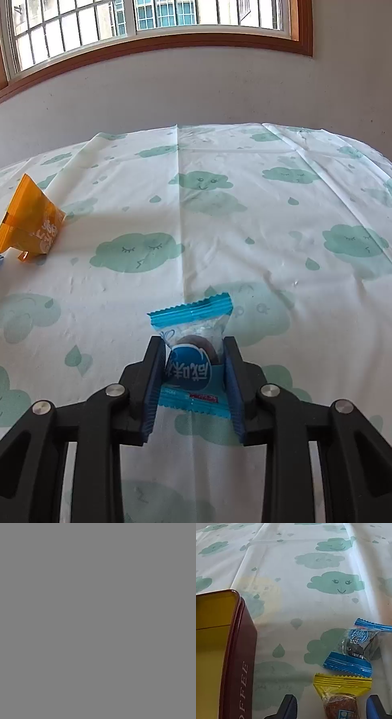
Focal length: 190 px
The yellow-wrapped snack at (339,713) vs the spot at (268,683), which is nearer the lens?
Answer:
yellow-wrapped snack at (339,713)
Who is nearer to the camera, the spot at (368,626) or the spot at (357,563)?
Answer:
spot at (368,626)
Guess how far the spot at (312,662) is from the lens. [centimetres] Digits only.
Answer:
15.8
What's the depth to the spot at (286,647) in centimetres? Digits only.
Answer:
17.1
distance from camera to the spot at (250,716) in centimetres? Digits only.
Answer:
13.2
So how far is the yellow-wrapped snack at (339,713) from the spot at (368,626) in centimetres? Digits only.
Answer:
9.2
What distance separates the spot at (354,641) from the camera in centimetres? Digits only.
Answer:
14.4
